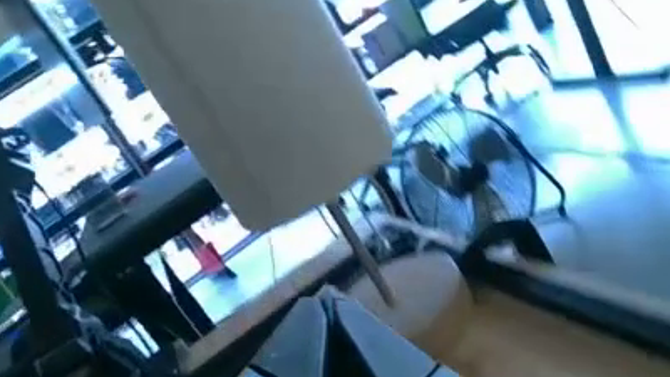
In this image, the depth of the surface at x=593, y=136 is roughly 273.2 cm.
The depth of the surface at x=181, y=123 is 41.0 cm.
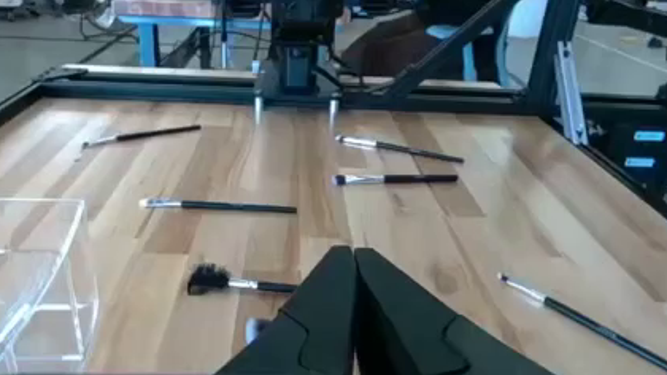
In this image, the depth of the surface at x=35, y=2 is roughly 442.0 cm.
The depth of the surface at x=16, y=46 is 397.7 cm.
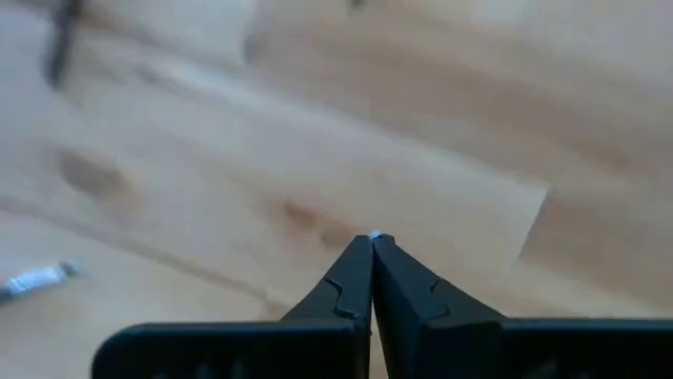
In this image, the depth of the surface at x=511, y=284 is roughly 15.2 cm.
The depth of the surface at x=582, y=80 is 13.7 cm.
